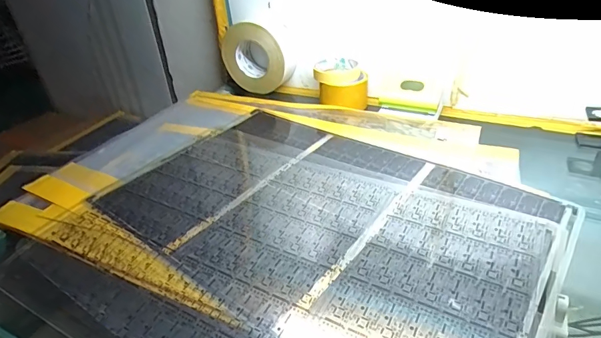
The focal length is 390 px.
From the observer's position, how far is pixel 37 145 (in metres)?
1.104

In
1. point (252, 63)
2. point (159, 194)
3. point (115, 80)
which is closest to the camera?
point (159, 194)

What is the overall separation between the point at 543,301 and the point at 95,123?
1.262 metres

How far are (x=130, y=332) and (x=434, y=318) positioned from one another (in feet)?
0.882

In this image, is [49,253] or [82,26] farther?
[82,26]

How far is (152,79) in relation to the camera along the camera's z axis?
120.7 cm

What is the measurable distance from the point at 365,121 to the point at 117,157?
409mm

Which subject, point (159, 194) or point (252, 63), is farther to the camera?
point (252, 63)

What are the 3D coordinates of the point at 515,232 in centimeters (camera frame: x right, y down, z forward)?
(23.1, 6.9, 42.0)

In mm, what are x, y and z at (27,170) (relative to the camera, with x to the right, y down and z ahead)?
(-734, 4, 1050)

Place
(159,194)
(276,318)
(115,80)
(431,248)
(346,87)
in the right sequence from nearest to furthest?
(276,318)
(431,248)
(159,194)
(346,87)
(115,80)

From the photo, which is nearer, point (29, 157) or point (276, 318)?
point (276, 318)

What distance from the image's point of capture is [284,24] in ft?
2.520

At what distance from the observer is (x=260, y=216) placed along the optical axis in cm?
47.2

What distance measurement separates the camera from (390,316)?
1.122 feet

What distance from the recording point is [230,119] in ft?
2.367

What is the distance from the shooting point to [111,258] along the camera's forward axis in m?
0.432

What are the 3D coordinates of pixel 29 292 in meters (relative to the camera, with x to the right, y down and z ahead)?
(-0.294, 0.135, 0.425)

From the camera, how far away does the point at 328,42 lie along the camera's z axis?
2.581ft

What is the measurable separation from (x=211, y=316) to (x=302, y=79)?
56.9 centimetres

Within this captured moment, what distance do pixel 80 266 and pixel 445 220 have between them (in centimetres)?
40.9

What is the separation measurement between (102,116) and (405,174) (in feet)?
3.466

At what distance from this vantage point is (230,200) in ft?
1.654
